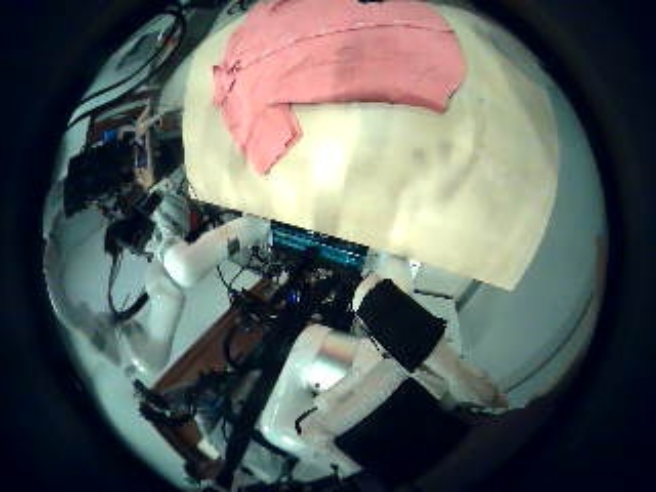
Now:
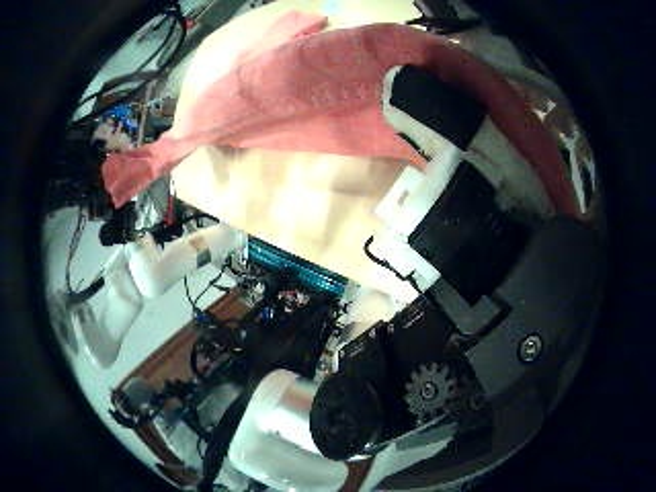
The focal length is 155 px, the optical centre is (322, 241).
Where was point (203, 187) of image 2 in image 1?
[223, 185]
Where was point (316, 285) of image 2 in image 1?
[338, 261]
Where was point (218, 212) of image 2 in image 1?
[238, 204]
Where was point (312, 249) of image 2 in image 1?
[332, 223]
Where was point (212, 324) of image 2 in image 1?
[248, 299]
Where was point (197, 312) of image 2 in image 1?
[233, 293]
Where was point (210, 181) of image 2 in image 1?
[229, 178]
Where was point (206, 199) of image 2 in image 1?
[225, 198]
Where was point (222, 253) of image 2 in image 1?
[249, 241]
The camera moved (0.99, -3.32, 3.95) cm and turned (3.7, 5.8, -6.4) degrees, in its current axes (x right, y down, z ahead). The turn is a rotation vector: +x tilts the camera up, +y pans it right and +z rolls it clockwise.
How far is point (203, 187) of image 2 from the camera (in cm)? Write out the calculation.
In image 1: (223, 185)
Lens distortion: too large to triangulate
Estimated depth ≈ 38.9 cm
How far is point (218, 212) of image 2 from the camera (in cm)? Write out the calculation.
In image 1: (238, 204)
Lens distortion: too large to triangulate
Estimated depth ≈ 39.9 cm
